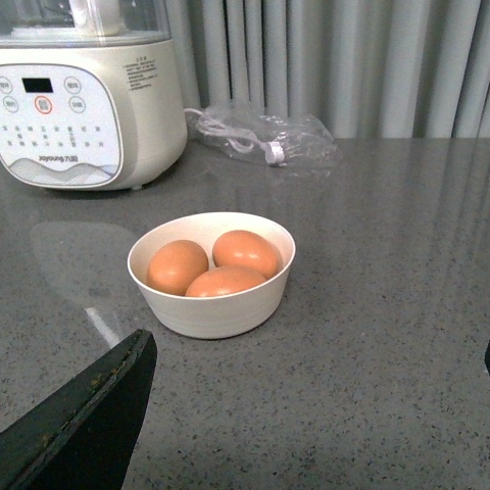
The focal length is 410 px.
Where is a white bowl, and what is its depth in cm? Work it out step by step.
Pixel: (219, 316)
Endpoints: (132, 275), (287, 275)
Apparent size = 287 - 132 = 155 px
Real size ~ 10.5 cm
Depth = focal length * real size / apparent size = 410 * 10.5 / 155 = 27.8 cm
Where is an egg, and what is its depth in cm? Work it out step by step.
Pixel: (237, 247)
Endpoints: (215, 243), (280, 261)
Apparent size = sqrt((280 - 215)**2 + (261 - 243)**2) = 67 px
Real size ~ 5.3 cm
Depth = focal length * real size / apparent size = 410 * 5.3 / 67 = 32.4 cm
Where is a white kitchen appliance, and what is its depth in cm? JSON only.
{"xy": [79, 86], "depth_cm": 40.6}
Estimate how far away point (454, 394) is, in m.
0.236
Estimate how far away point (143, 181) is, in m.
0.497
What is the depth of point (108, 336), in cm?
28.2
